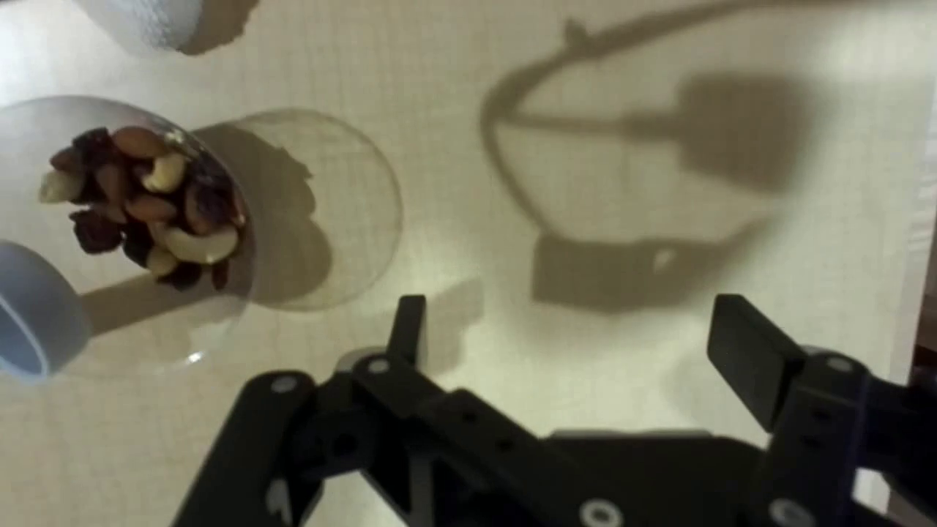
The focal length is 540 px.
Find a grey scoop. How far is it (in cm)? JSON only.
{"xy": [39, 315], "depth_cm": 13.7}
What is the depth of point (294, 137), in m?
0.227
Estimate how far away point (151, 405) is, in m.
0.251
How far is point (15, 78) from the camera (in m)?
0.202
